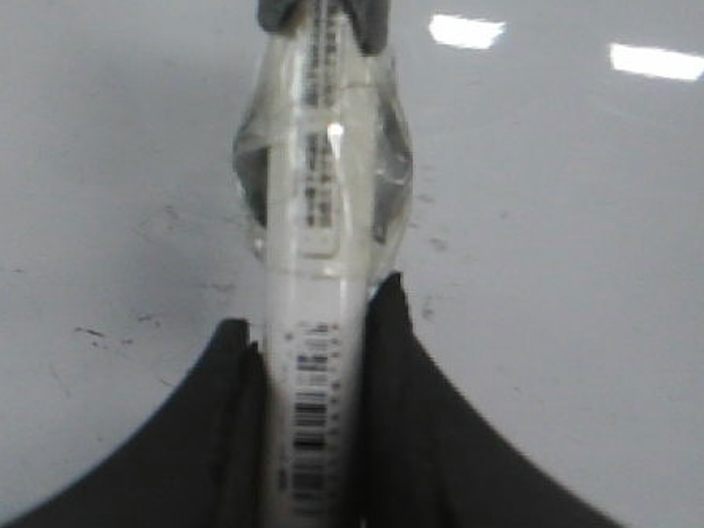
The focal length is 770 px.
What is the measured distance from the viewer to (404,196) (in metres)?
0.114

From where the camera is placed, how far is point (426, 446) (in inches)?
3.43

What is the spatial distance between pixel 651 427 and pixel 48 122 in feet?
0.570

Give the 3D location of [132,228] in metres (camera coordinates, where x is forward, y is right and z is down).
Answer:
(0.200, -0.057, -0.009)

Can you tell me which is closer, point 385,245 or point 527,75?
point 385,245

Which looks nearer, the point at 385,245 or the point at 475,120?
the point at 385,245

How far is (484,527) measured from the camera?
0.231 feet

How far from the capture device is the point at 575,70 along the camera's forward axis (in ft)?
0.616

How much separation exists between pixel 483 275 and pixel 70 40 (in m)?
0.120

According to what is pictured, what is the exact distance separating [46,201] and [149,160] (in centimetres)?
3.0

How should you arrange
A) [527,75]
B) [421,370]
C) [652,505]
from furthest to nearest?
[652,505] > [527,75] > [421,370]

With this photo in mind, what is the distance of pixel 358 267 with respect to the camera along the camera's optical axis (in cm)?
10.7

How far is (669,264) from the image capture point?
19.9 cm

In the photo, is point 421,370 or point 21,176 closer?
point 421,370

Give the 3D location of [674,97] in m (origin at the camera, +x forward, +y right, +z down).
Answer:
(0.189, 0.077, -0.040)

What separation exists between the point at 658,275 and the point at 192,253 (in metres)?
0.118

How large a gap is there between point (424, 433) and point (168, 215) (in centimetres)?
12.6

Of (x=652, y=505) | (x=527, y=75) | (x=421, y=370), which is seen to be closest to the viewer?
(x=421, y=370)

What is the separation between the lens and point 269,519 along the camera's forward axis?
0.347 ft

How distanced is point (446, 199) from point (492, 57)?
0.120 ft

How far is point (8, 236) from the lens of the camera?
0.201 metres

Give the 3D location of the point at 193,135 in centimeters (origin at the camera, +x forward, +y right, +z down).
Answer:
(19.3, -4.0, -3.3)

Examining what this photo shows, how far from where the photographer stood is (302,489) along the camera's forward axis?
10.5 cm
